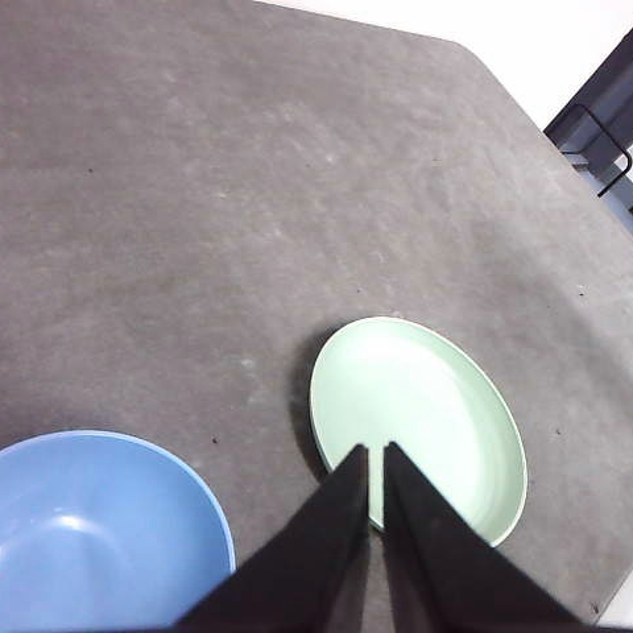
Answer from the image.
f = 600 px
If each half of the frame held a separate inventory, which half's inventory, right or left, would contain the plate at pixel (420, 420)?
right
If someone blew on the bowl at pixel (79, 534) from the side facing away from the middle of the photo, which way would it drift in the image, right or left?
right
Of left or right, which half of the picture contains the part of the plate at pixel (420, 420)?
right
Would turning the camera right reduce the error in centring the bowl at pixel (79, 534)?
no
